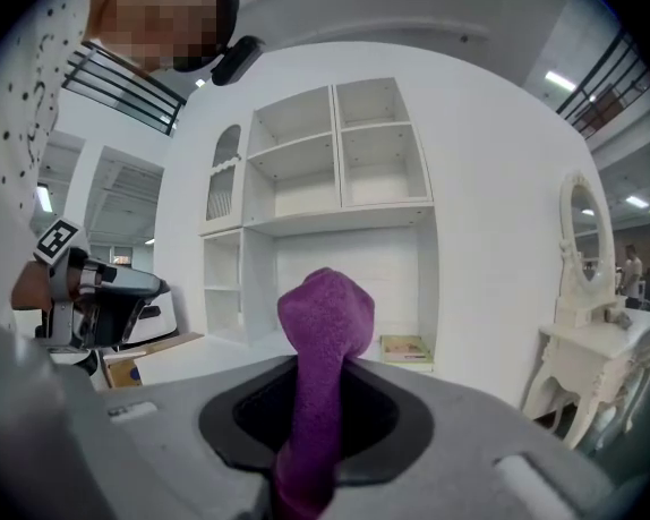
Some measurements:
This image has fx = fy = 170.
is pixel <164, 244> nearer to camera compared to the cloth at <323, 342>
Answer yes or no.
No
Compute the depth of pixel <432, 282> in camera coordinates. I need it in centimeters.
51.2 cm
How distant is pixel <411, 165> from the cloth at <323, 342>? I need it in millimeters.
723 mm
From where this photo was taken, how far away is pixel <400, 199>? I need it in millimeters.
488 mm
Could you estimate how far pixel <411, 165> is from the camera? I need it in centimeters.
58.4 cm
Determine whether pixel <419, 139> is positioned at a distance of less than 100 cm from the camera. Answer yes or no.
Yes
